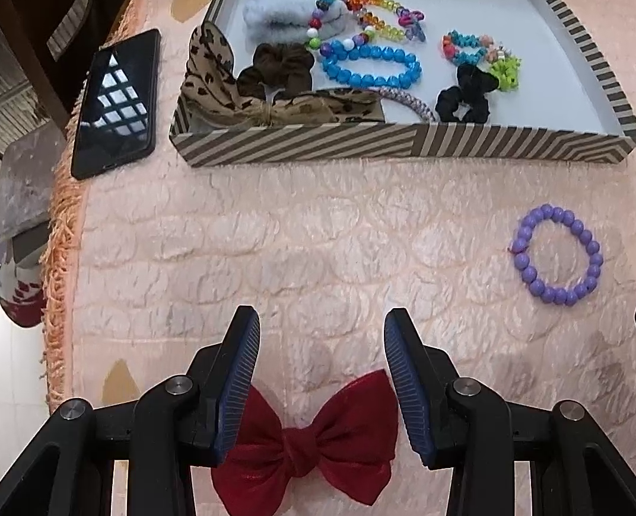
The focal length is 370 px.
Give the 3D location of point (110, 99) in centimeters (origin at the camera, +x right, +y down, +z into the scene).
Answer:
(-17.7, -13.1, 25.2)

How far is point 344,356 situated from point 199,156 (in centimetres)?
14.9

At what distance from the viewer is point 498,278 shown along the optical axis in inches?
7.58

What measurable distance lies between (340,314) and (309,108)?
122 millimetres

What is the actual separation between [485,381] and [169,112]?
282mm

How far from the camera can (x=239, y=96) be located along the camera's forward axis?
8.21 inches

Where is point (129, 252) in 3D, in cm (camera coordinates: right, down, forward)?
(-12.1, -0.2, 21.4)

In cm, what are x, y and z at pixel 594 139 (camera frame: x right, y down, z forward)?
(18.3, -7.4, 18.0)

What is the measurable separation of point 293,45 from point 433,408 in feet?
0.84

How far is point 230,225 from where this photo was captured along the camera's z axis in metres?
0.22

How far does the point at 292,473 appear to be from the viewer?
0.507 feet

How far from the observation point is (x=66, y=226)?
222 mm

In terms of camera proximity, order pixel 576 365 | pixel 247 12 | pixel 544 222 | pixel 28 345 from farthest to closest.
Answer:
pixel 28 345 → pixel 247 12 → pixel 544 222 → pixel 576 365

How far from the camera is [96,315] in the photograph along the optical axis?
0.20 meters

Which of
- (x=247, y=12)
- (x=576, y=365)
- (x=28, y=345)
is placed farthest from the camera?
(x=28, y=345)

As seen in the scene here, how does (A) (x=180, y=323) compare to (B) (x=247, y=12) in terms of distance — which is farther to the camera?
(B) (x=247, y=12)

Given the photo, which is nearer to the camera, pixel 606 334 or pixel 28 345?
pixel 606 334

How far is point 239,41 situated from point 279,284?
210 millimetres

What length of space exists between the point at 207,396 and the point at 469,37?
0.31 meters

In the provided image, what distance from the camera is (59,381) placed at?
7.40 inches

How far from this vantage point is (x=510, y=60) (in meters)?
0.23

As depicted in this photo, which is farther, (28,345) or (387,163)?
(28,345)

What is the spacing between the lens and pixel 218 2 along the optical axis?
25.2 centimetres
